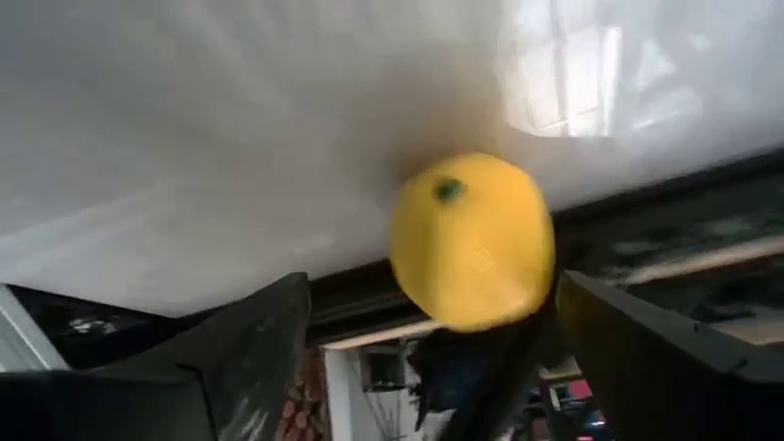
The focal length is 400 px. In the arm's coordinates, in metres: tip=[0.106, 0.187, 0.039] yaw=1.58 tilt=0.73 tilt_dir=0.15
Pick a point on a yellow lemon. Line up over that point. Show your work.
Yellow lemon: at (473, 239)
Going straight down, the gripper lands at: (407, 140)
Error right in the image ≈ 0.012 m
Error up in the image ≈ 0.005 m (measured parallel to the ground, though from here the point appears below the landing spot)
Image right, in the arm's axes = (cos(yaw), sin(yaw)) = (cos(1.58), sin(1.58)) = (-0.009, 1.000)
Image up, in the arm's axes = (-sin(yaw), cos(yaw)) = (-1.000, -0.009)
Move = error right × image right + error up × image up = 0.012 × (-0.009, 1.000) + 0.005 × (-1.000, -0.009) = (-0.005, 0.012) m
New position = tip + move = (0.106, 0.187) + (-0.005, 0.012) = (0.101, 0.199) m
Distance to move = √((-0.005)² + 0.012²) = 0.013 m
Lined up already (within 0.02 m)? 0.013 < 0.02, so yes
